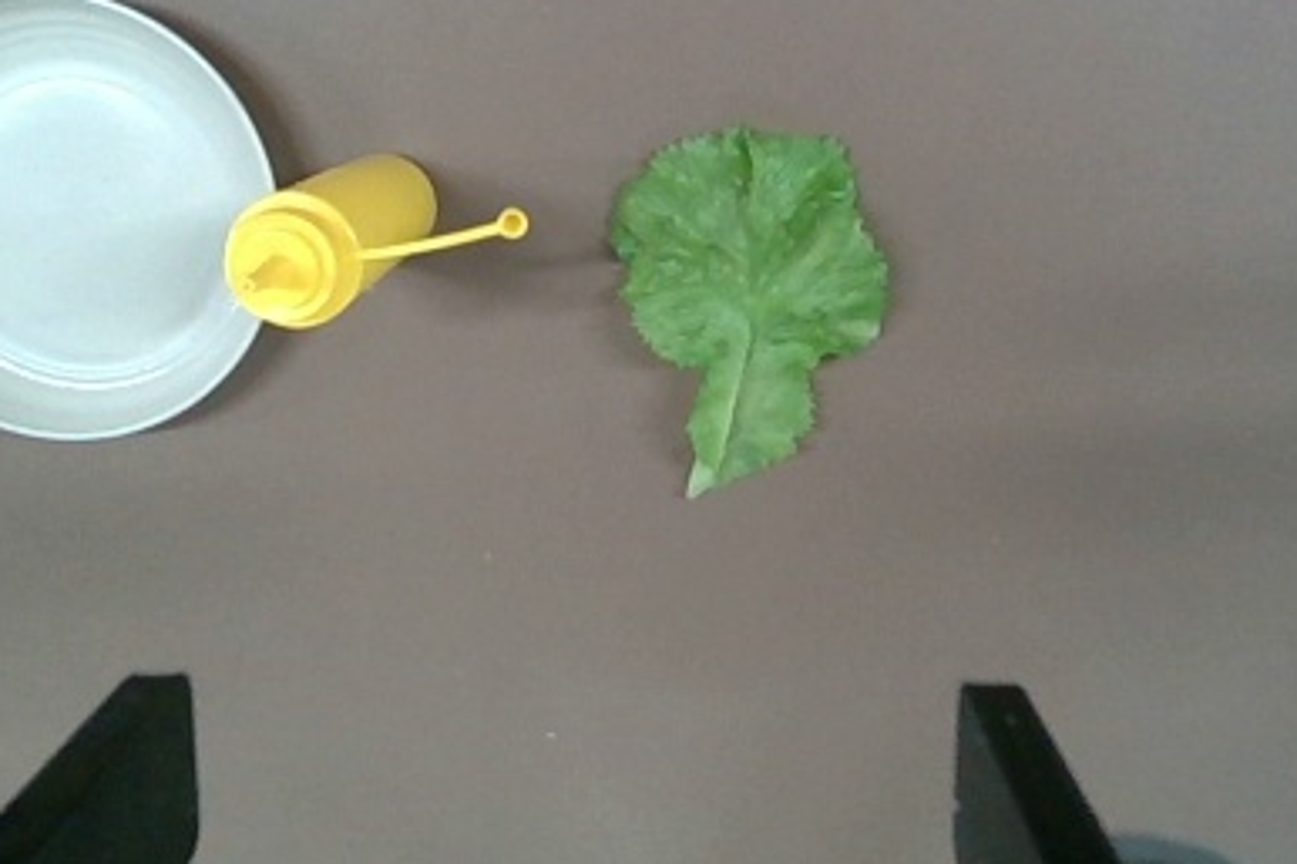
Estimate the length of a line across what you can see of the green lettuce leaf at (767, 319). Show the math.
True size ≈ 14.2 cm
Opposite edges: (706, 135), (806, 435)
Size in the image = √((806 − 706)² + (435 − 135)²) = 316 px
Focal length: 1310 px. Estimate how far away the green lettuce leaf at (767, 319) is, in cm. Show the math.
Depth = focal length × true size ÷ size in the image = 1310 × 14.2 ÷ 316 = 58.9 cm
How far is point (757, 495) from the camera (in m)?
0.606
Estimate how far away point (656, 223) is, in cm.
57.3
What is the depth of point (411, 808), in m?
0.637
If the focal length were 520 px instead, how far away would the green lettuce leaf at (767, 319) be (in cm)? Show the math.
Depth = focal length × true size ÷ size in the image = 520 × 14.2 ÷ 316 = 23.4 cm
